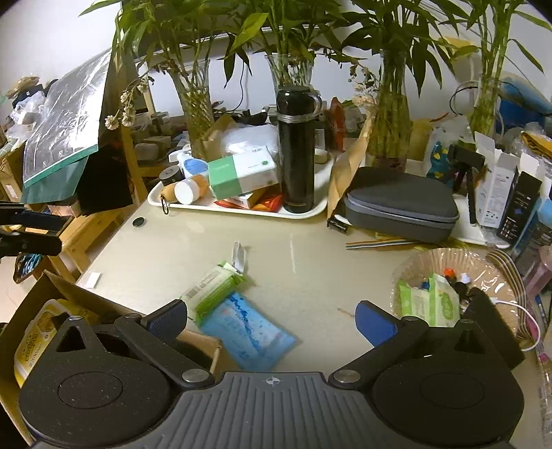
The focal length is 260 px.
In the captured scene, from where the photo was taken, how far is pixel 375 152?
20.94 inches

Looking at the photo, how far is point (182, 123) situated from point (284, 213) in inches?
36.01

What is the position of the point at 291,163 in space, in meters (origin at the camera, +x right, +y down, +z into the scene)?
(0.032, -0.134, 0.442)

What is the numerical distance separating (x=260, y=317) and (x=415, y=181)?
0.37 m

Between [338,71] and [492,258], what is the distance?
859 mm

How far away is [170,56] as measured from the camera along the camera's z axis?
458 mm

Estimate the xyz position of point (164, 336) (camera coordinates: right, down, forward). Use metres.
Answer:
(-0.045, 0.040, 0.095)

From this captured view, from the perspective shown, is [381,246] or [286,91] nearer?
[286,91]

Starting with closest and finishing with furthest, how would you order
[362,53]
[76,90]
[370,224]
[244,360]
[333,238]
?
1. [244,360]
2. [370,224]
3. [333,238]
4. [76,90]
5. [362,53]

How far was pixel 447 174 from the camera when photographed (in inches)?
17.77

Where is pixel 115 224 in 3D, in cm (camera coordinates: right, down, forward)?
(-54.2, -5.3, 76.8)

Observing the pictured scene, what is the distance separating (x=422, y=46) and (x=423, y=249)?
1.346 ft

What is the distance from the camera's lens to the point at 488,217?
0.39 meters

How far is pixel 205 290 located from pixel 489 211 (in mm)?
546

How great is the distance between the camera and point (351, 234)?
459 mm

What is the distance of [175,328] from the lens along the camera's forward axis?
10.6 cm

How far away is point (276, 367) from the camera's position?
11.82 inches

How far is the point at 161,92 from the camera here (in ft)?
3.59

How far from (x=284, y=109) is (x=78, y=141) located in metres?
0.63

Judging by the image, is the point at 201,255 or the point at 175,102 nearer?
the point at 201,255

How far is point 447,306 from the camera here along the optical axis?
0.917ft

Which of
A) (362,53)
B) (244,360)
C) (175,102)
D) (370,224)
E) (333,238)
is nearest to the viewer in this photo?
(244,360)
